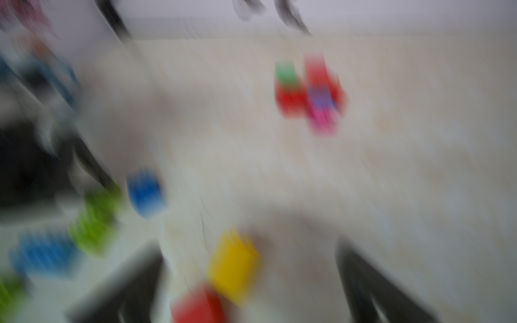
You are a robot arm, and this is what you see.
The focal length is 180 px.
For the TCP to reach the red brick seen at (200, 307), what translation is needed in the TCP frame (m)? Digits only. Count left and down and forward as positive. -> (0.045, 0.091, 0.022)
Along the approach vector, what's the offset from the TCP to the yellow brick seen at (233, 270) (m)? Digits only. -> 0.041
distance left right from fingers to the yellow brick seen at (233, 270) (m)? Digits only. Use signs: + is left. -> 0.018
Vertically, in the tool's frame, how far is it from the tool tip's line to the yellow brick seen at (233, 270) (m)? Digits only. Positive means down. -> 0.073
